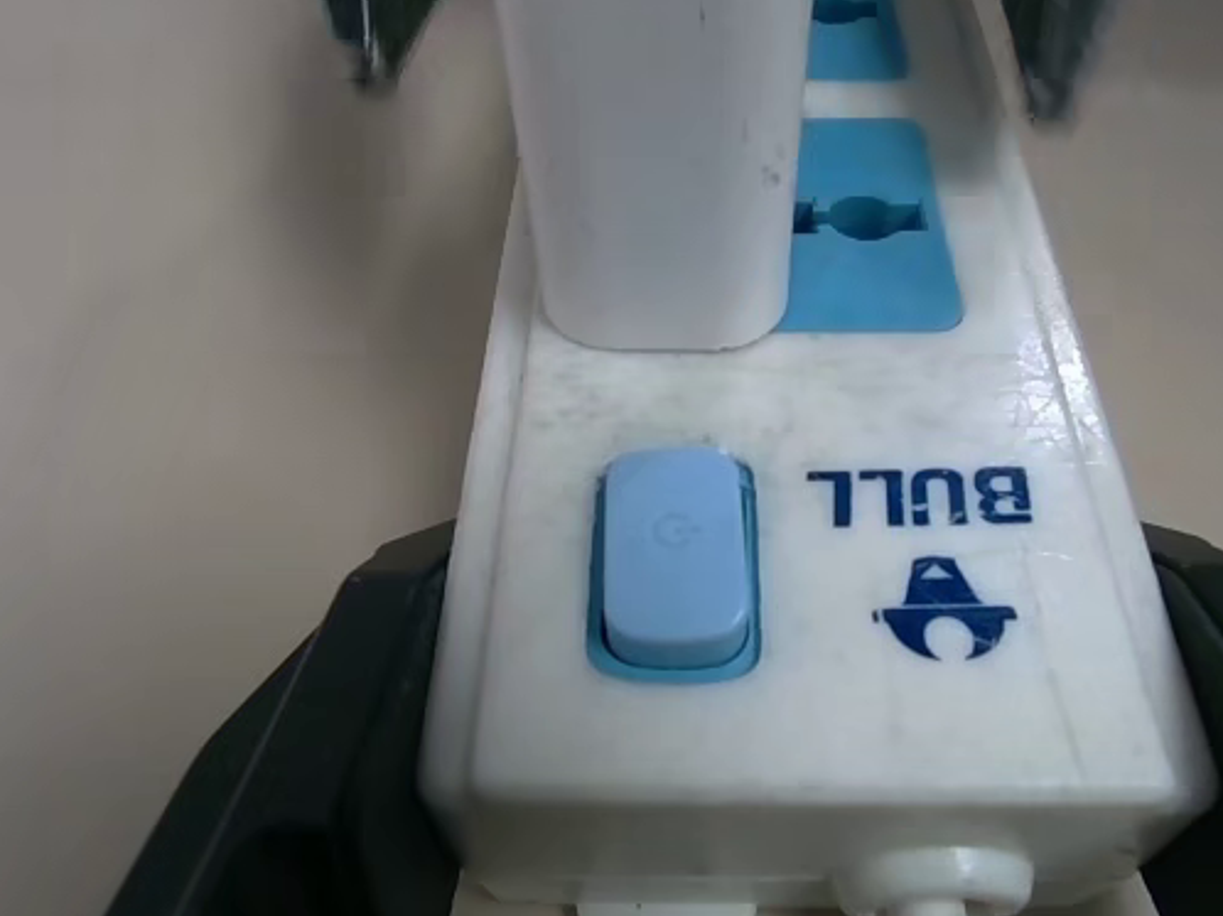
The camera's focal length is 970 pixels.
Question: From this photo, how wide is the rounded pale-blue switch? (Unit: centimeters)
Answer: 1.1 cm

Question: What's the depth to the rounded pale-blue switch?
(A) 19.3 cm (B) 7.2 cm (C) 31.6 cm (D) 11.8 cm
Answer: (B)

